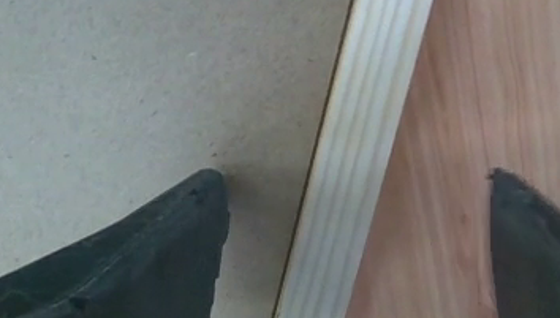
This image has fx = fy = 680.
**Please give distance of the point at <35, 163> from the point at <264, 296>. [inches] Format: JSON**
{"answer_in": 2.5}

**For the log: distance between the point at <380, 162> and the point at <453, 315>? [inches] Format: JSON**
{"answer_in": 2.0}

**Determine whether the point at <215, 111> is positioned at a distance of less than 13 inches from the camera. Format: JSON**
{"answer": true}

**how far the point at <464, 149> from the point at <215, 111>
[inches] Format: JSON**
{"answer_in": 2.3}

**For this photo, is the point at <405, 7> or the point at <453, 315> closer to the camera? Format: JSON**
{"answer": "point at <405, 7>"}

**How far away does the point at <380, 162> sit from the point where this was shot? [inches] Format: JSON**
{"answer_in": 5.9}

